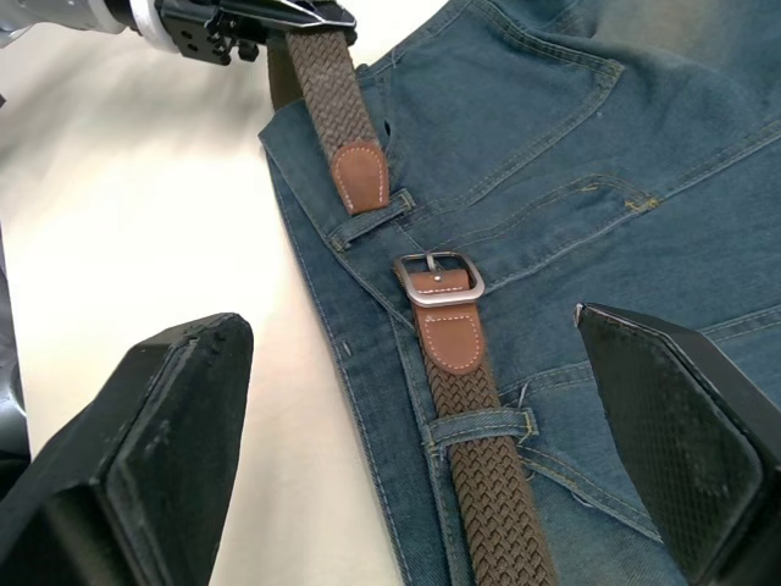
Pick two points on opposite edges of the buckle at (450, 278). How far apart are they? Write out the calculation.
True size ~ 4.0 cm
Edge pixels: (402, 283), (479, 275)
Size in the image = sqrt((479 - 402)**2 + (283 - 275)**2) = 77 px
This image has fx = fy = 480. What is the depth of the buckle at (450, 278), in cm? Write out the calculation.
Depth = focal length * true size / size in the image = 480 * 4.0 / 77 = 24.9 cm
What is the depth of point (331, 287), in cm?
26.8
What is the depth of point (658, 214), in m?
0.277
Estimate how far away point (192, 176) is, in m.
0.327
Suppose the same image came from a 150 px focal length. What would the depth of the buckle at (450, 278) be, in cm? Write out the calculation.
Depth = focal length * true size / size in the image = 150 * 4.0 / 77 = 7.8 cm
